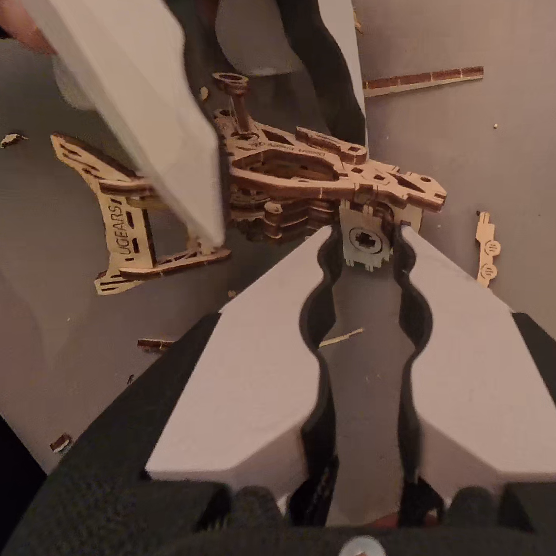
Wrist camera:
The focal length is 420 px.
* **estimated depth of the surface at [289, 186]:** 5.1 in
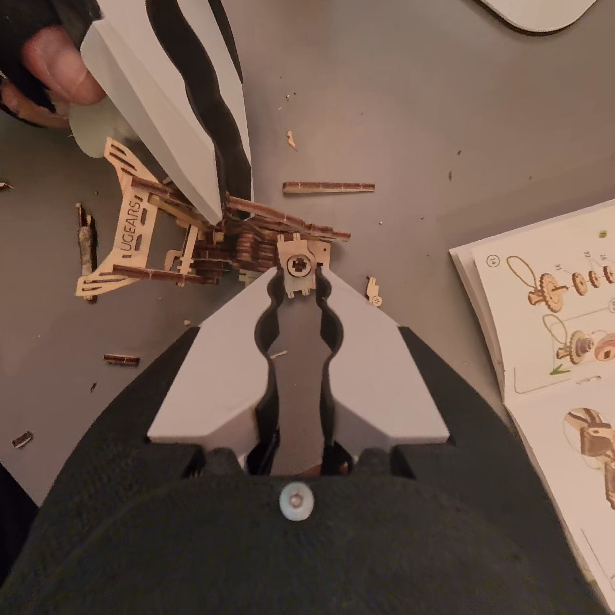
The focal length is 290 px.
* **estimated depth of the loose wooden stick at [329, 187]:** 6.6 in
